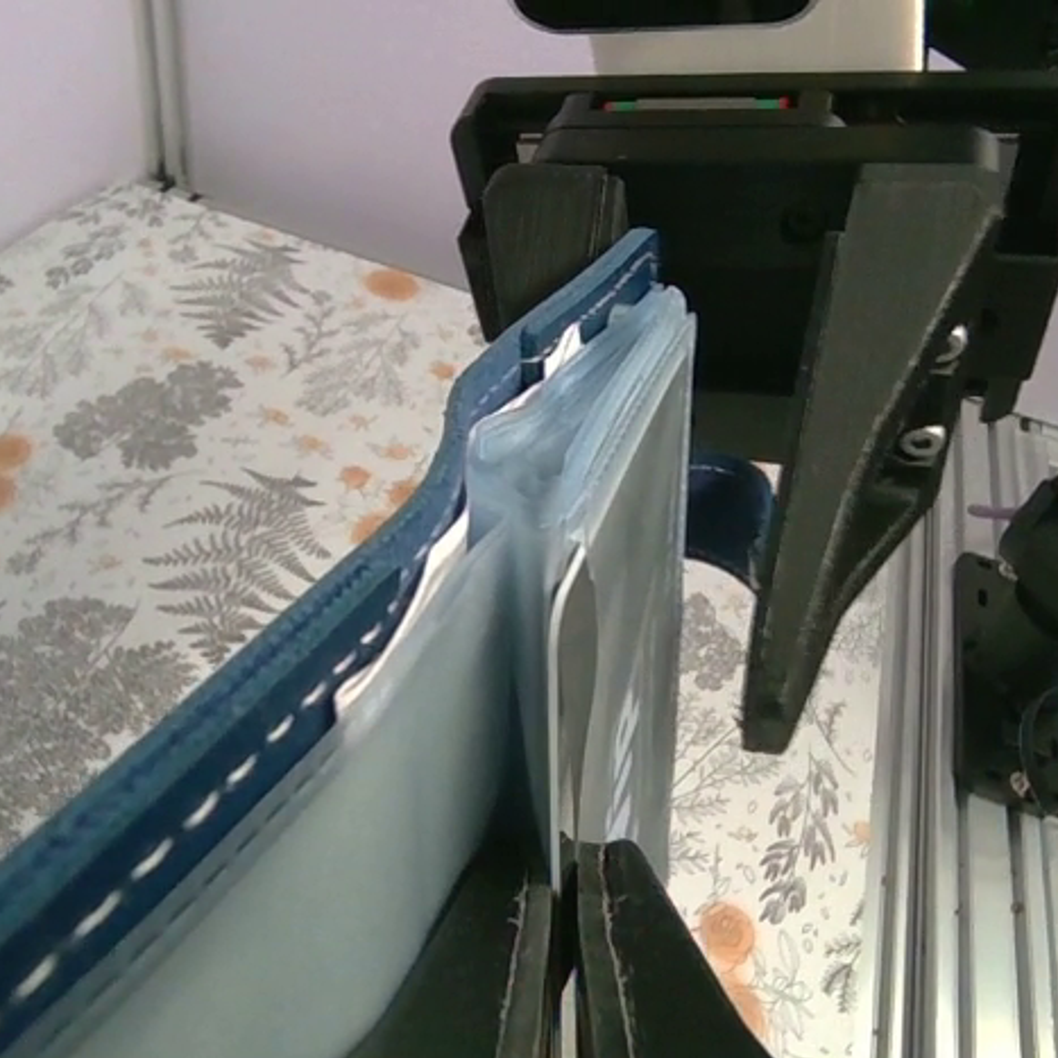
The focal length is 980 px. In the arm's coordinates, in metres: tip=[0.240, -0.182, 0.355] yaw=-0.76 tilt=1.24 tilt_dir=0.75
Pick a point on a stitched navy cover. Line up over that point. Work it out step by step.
Stitched navy cover: pixel (266, 683)
Where the gripper would land: (566, 895)
Gap right in the image ~ -0.025 m
Gap up in the image ~ -0.009 m, after correcting for the viewing angle (in raw pixels, the point is above the landing spot)
Image right, in the arm's axes = (cos(yaw), sin(yaw)) = (cos(-0.76), sin(-0.76)) = (0.725, -0.689)
Image up, in the arm's axes = (-sin(yaw), cos(yaw)) = (0.689, 0.725)
Move = gap right * image right + gap up * image up = -0.025 * (0.725, -0.689) + (-0.009) * (0.689, 0.725) = (-0.024, 0.011) m
Target = tip + move = (0.240, -0.182) + (-0.024, 0.011) = (0.216, -0.171) m
Length of the move = sqrt((-0.024)**2 + 0.011**2) = 0.026 m
Lined up before moving (within 0.02 m)? 0.026 >= 0.02, so no
